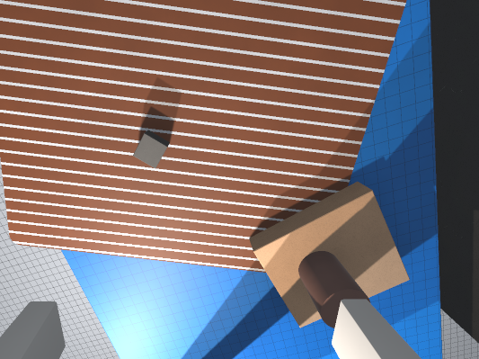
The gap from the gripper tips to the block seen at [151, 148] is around 26.9 centimetres.
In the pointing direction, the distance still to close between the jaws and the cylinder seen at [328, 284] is 18.3 centimetres.
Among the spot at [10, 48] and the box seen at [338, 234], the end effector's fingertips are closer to the box seen at [338, 234].
